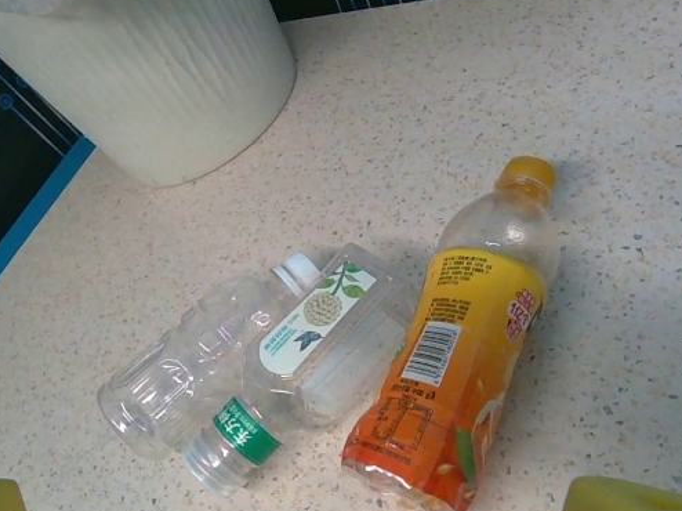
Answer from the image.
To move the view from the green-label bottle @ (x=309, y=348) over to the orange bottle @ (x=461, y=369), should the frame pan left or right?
right
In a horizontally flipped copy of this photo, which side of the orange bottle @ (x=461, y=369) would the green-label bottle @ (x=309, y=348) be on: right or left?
right
